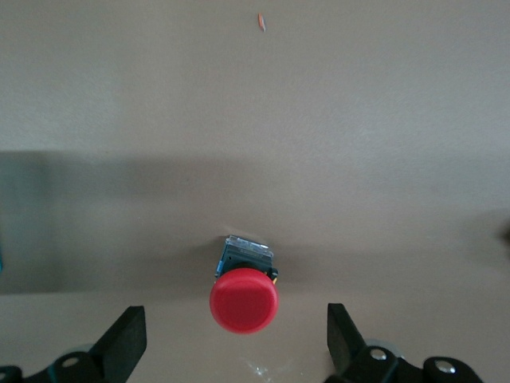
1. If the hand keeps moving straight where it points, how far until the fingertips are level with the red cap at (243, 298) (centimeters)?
0.9 cm
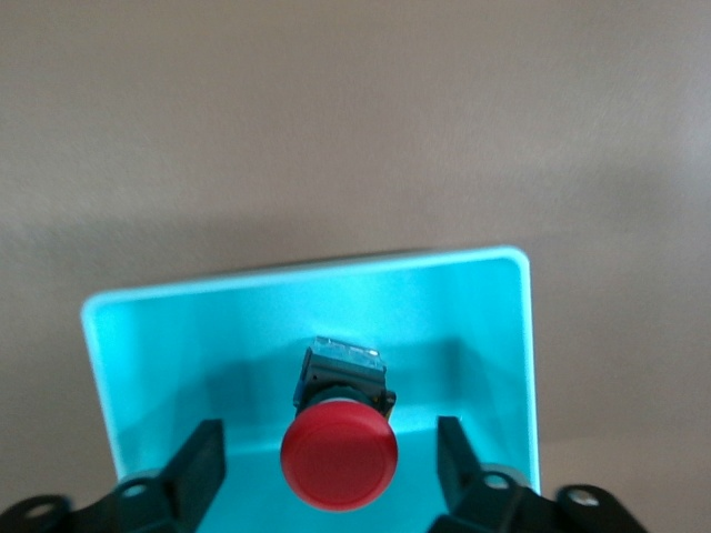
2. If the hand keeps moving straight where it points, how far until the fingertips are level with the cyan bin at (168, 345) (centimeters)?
1.5 cm
